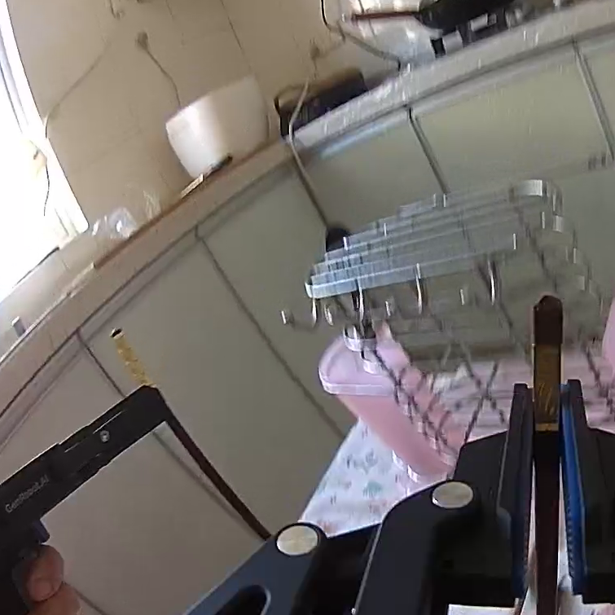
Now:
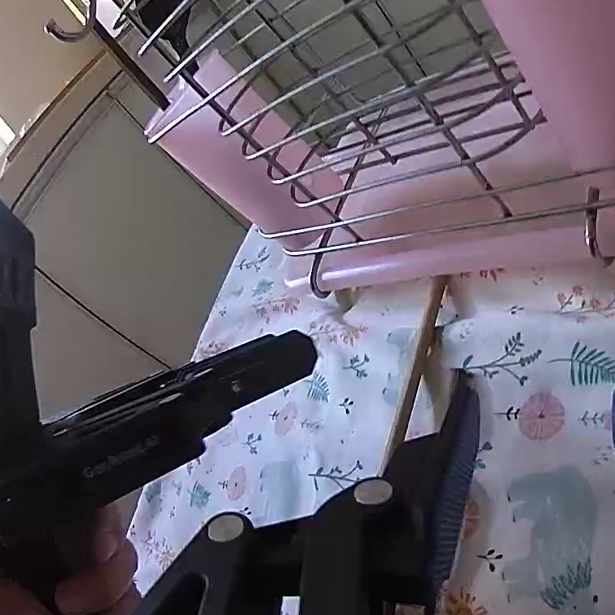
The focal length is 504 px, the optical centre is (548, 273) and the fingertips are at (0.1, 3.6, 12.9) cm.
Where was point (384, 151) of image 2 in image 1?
[497, 411]
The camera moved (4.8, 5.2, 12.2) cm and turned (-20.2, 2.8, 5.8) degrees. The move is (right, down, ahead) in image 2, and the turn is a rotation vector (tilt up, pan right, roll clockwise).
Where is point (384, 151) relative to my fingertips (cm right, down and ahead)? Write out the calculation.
Same point in image 1: (497, 411)
Lens distortion: too large to triangulate
Depth by eye: about 28.2 cm
Right of the camera: about -9.7 cm
Down from the camera: about -7.3 cm
Offset = (right, down, depth) - fingertips = (-9.7, -7.3, 28.2) - (0.1, 3.6, 12.9) = (-9.8, -10.9, 15.3) cm
Would closing now pinch that exact spot? no
